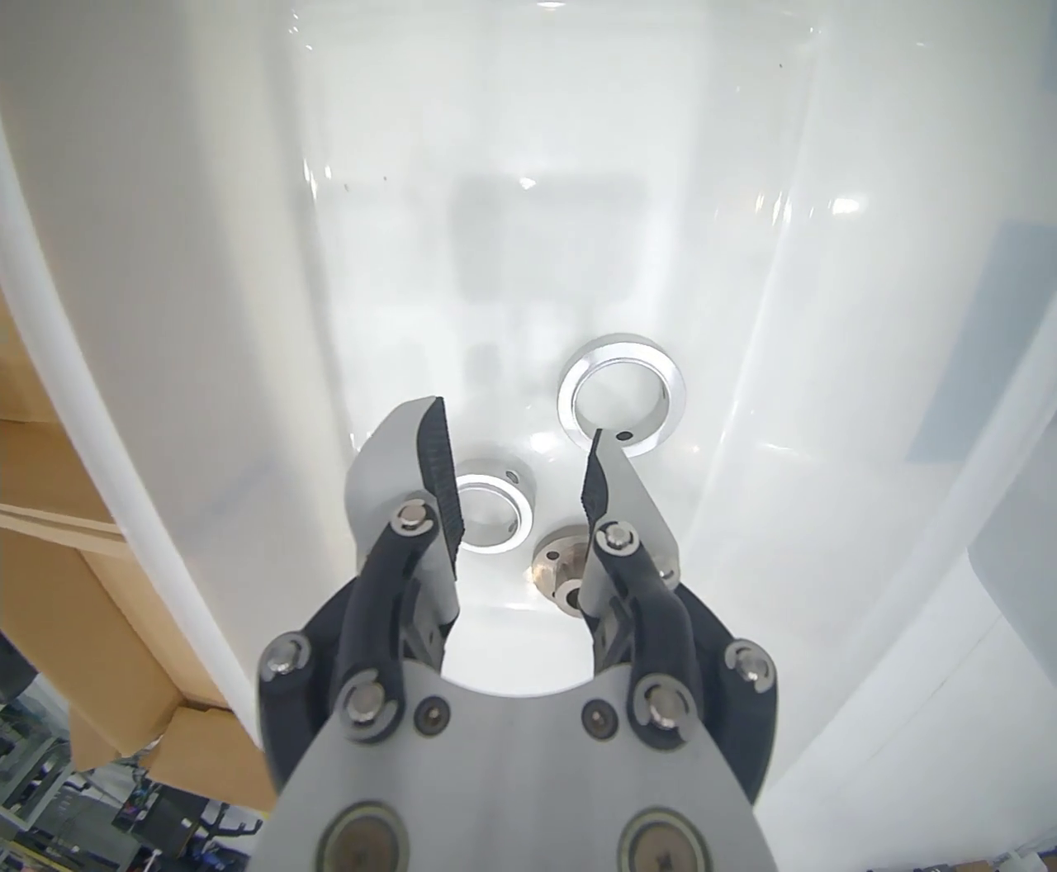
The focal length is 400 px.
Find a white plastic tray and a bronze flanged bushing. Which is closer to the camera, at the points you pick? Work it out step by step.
White plastic tray: at (206, 371), depth ~ 15.1 cm
Bronze flanged bushing: at (560, 569), depth ~ 20.2 cm
Comparison: 15.1 < 20.2
Closer to the camera: white plastic tray
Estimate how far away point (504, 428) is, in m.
0.180
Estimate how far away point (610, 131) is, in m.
0.125
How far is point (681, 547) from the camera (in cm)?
20.5
